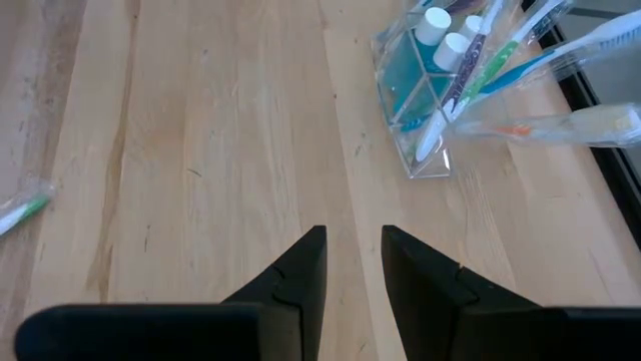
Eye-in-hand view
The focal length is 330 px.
Operator: Is the toothbrush at (617, 33) on the gripper's right or left side? Reply in plain English.
Robot: The toothbrush at (617, 33) lies to the gripper's right.
Operator: Along the tool's up/down axis, how far is the toothbrush at (617, 33) from the gripper's pointing line (inches)? Reply in plain English.
Robot: In the tool frame, the up-or-down offset from the tool line to the toothbrush at (617, 33) is 2.9 inches up.
Operator: Report the depth value at the toothbrush at (617, 33). Report lengths in inches. Reply in plain English.
Robot: The toothbrush at (617, 33) has a depth from the camera of 8.5 inches.
